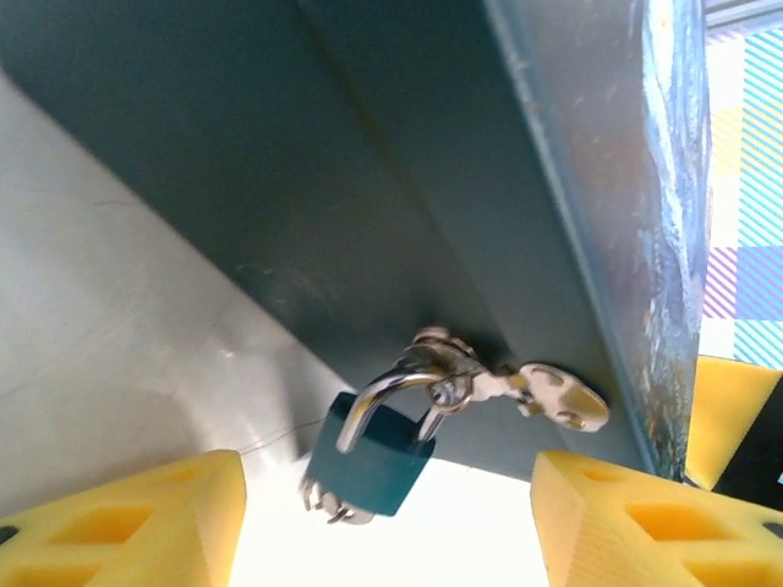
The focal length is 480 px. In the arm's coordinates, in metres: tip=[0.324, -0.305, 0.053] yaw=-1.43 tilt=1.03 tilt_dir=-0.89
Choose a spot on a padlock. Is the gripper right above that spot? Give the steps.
Padlock: at (370, 455)
Where the gripper would land: (369, 471)
Gap right in the picture ~ -0.001 m
Gap up in the picture ~ 0.003 m
Picture right, in the arm's axes = (cos(yaw), sin(yaw)) = (cos(-1.43), sin(-1.43)) = (0.140, -0.990)
Picture up, in the arm's axes = (-sin(yaw), cos(yaw)) = (0.990, 0.140)
Move = gap right * picture right + gap up * picture up = -0.001 * (0.140, -0.990) + 0.003 * (0.990, 0.140) = (0.003, 0.001) m
Goal = tip + move = (0.324, -0.305) + (0.003, 0.001) = (0.327, -0.304) m
Length of the move = sqrt(0.003**2 + 0.001**2) = 0.003 m
Lined up (within 0.02 m)? 0.003 < 0.02, so yes
